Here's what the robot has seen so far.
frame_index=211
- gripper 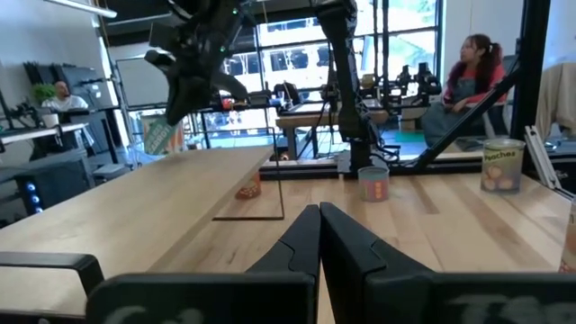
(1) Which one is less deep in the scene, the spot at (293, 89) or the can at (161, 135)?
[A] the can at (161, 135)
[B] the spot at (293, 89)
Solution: A
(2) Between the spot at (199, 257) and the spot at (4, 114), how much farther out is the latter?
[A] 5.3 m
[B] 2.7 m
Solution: B
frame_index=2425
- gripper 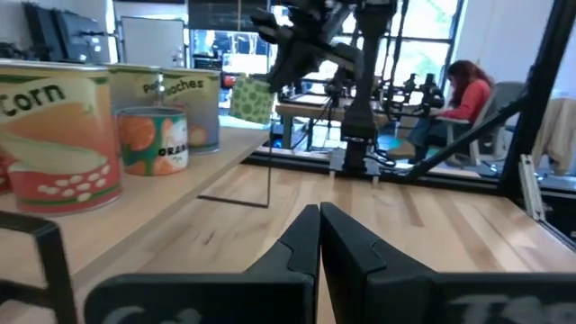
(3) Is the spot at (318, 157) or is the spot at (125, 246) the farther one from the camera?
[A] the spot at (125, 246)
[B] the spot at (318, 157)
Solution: B
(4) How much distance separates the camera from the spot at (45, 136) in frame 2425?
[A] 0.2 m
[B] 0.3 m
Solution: A
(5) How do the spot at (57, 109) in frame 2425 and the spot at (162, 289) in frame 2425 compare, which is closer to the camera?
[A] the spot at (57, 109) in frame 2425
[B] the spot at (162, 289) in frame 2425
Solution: B
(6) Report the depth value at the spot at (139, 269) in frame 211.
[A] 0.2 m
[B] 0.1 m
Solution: A
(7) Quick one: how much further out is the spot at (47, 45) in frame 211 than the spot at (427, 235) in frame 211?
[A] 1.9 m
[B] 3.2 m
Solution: B
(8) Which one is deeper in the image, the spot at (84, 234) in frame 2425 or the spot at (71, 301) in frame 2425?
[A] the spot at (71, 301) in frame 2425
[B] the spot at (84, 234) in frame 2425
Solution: B
